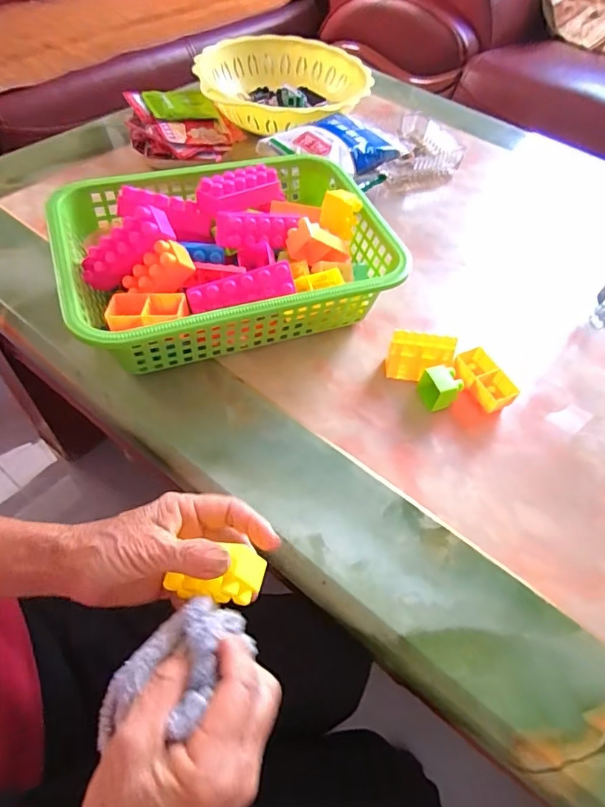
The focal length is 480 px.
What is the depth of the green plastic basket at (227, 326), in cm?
46.9
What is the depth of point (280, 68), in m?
0.683
